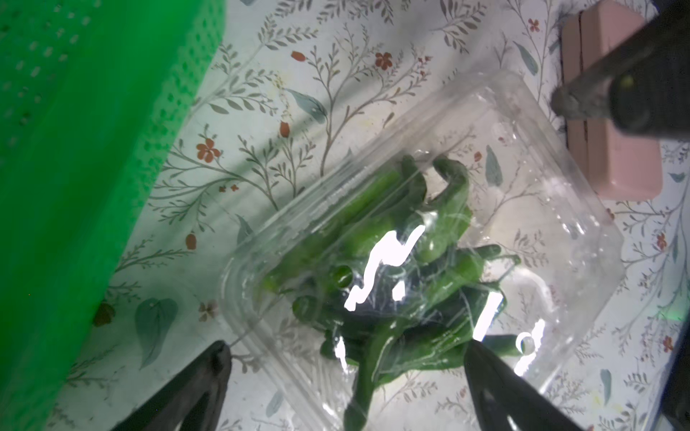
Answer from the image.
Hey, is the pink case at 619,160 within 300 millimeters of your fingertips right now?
Yes.
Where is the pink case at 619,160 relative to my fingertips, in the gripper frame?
223 millimeters right / 37 millimeters up / 130 millimeters forward.
